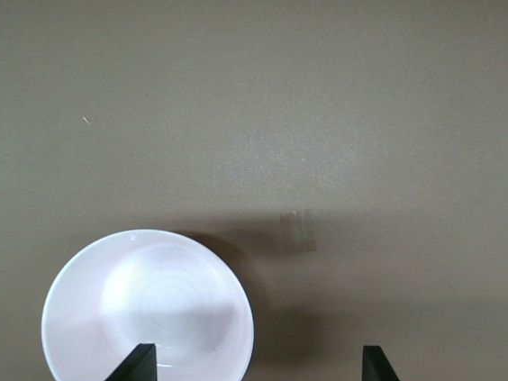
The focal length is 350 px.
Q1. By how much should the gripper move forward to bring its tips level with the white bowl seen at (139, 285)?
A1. Around 7 centimetres

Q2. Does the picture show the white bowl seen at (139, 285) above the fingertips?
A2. Yes

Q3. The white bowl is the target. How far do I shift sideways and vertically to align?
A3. Left 9 centimetres and up 1 centimetre

